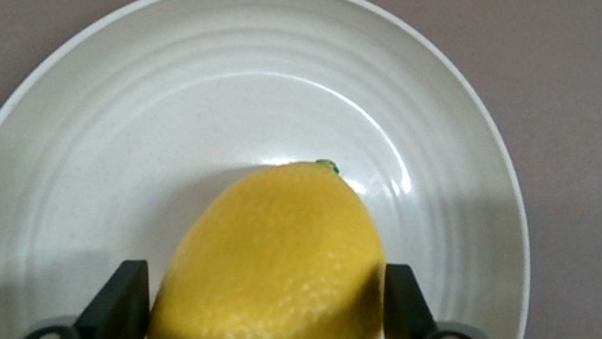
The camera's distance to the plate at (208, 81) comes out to nineteen centimetres.
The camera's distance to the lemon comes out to thirteen centimetres.
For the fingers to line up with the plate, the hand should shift two centimetres left.
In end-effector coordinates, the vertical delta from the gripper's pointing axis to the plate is seven centimetres up.
